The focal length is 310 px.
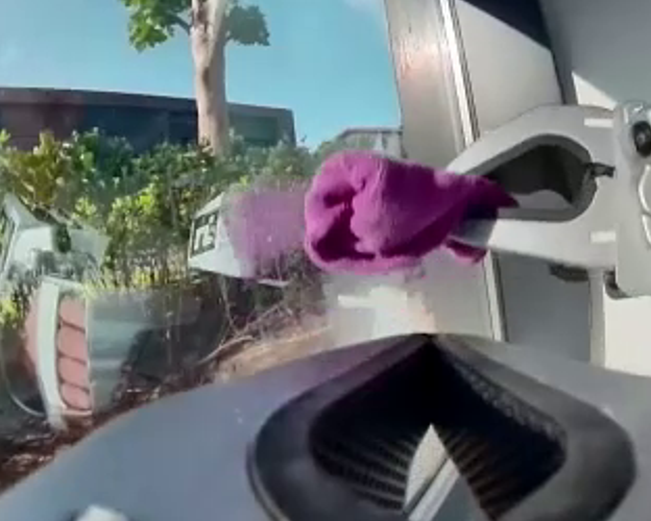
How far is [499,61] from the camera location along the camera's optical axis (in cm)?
29.6

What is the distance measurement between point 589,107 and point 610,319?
13.57 inches

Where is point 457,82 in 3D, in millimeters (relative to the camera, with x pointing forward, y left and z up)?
(336, -162, 228)

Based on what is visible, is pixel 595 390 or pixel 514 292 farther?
pixel 514 292

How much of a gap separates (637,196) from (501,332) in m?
0.341

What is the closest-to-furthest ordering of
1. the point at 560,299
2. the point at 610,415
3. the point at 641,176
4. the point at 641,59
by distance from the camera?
1. the point at 610,415
2. the point at 641,176
3. the point at 641,59
4. the point at 560,299

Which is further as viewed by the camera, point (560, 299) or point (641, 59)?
point (560, 299)

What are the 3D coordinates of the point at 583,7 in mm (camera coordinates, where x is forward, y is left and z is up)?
(211, -292, 297)

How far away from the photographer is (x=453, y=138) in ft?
1.205

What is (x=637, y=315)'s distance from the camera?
290mm

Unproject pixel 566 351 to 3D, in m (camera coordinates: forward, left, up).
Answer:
(0.360, -0.316, -0.146)

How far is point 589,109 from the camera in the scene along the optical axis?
123mm

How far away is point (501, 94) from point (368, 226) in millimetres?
312

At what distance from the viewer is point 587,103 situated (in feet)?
0.833

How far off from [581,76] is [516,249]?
0.303 meters

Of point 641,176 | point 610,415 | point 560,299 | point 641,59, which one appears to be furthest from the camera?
point 560,299

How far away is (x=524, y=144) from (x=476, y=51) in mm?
267

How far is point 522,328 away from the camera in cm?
38.6

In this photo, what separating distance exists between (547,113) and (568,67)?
0.791 feet

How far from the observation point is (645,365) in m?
0.298

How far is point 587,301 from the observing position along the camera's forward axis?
12.83 inches

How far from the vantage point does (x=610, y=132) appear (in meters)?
0.116

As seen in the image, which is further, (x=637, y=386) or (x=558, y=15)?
(x=558, y=15)
